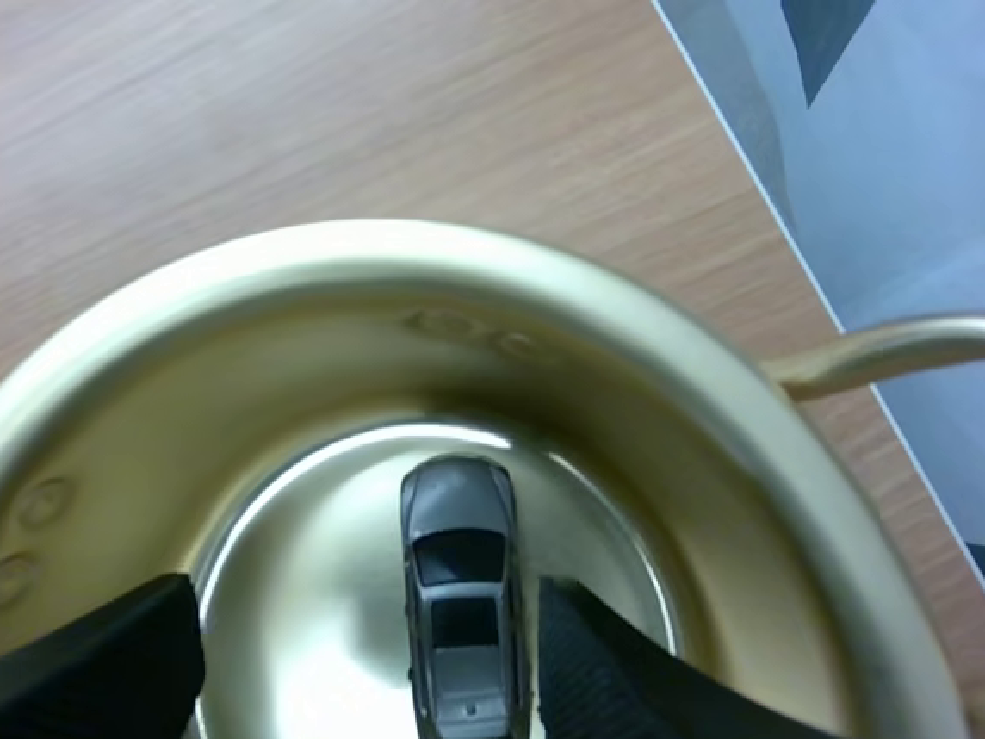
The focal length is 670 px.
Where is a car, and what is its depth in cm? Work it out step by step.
Pixel: (464, 595)
Opposite edges: (407, 610), (522, 604)
Span in the image = √((522 − 407)² + (610 − 604)²) = 115 px
Physical span ≈ 2.3 cm
Distance = focal length × physical span / span in the image = 670 × 2.3 / 115 = 13.4 cm
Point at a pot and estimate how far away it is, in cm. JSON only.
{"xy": [223, 426], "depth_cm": 13.9}
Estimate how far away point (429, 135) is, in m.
0.164
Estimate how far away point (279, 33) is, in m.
0.170
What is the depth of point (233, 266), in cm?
10.3
